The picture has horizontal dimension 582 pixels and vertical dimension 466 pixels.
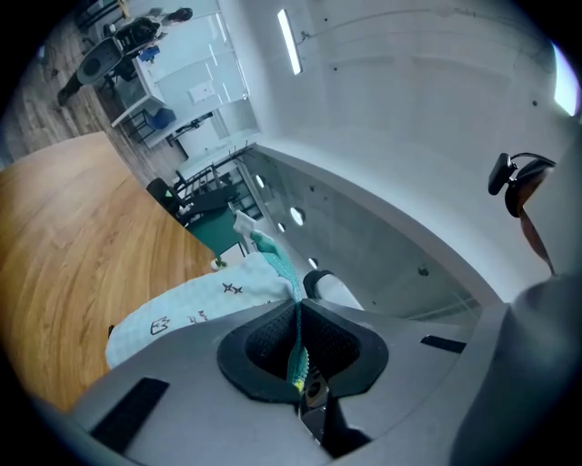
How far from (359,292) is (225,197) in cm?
568.1

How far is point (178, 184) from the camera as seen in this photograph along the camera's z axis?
1.360 m

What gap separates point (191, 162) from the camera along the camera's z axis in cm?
284.2

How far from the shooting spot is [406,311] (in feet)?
10.545

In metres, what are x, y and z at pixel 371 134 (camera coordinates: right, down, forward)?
(1.448, -1.924, 2.146)

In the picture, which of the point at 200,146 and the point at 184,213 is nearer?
the point at 184,213

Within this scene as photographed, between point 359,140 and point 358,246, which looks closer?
point 359,140

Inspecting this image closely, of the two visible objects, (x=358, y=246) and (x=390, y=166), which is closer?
(x=390, y=166)

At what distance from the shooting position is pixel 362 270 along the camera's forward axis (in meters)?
4.303

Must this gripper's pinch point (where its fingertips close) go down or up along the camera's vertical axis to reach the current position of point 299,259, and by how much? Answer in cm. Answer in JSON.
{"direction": "down", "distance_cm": 149.7}

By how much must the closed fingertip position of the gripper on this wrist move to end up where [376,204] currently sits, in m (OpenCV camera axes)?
(0.751, -0.326, 1.077)

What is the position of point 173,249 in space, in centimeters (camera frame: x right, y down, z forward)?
(-59.7, 8.2, 53.0)

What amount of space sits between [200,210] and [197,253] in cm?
80.5

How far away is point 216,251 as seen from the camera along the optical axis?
1124 mm

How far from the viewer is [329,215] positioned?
440.9 centimetres

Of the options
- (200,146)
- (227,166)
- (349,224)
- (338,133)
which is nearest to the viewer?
(338,133)

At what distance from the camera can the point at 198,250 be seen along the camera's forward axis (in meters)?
0.772

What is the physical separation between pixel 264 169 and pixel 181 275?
6.758m

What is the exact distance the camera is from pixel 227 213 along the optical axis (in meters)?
1.398

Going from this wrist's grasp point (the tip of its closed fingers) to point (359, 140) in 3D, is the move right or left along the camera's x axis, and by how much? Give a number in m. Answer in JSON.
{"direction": "right", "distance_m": 1.119}

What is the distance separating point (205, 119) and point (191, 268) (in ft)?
21.307

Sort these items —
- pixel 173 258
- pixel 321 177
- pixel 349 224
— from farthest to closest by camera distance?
1. pixel 349 224
2. pixel 321 177
3. pixel 173 258

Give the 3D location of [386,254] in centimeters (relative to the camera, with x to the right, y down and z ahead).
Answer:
(222.8, 53.3, 304.1)

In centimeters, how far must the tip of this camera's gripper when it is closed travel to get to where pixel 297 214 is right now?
368.4

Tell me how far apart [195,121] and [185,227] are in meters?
5.033

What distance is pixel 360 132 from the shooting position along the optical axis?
2.320 m

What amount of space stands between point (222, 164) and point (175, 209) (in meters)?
1.235
